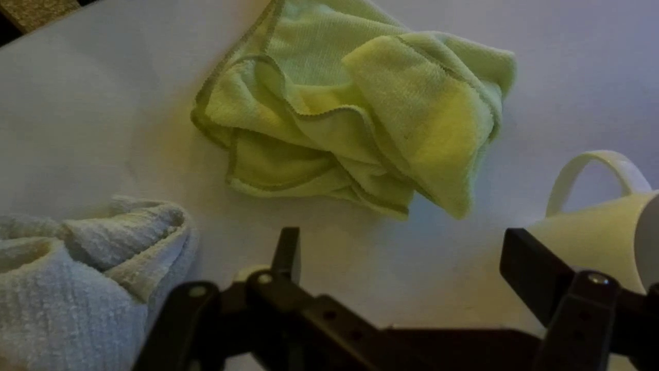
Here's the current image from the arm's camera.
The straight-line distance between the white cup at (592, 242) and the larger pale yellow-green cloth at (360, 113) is 16.6 centimeters.
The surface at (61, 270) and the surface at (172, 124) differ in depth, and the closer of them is the surface at (61, 270).
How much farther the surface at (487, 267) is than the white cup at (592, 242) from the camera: 6.7 centimeters.
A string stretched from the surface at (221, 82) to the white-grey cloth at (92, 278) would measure 14.4 centimeters.
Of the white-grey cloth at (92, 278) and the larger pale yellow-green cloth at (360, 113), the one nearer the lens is the white-grey cloth.
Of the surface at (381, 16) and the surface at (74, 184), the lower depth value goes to the surface at (74, 184).
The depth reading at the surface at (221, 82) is 25.9 centimeters.
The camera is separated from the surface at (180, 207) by 24.0 centimeters.
